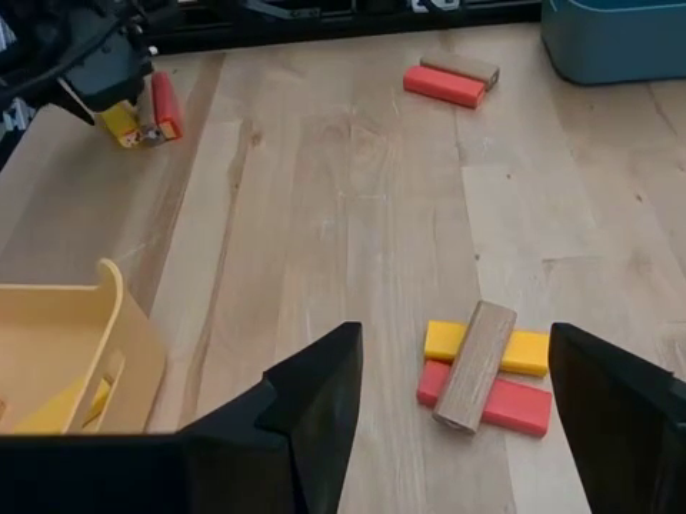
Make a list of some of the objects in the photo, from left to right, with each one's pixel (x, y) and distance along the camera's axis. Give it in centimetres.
- yellow block: [52, 417], 26.6 cm
- brown wooden block: [462, 401], 25.1 cm
- red block: [465, 92], 42.0 cm
- brown wooden block: [486, 73], 43.2 cm
- red block: [512, 406], 26.2 cm
- yellow block: [525, 353], 27.8 cm

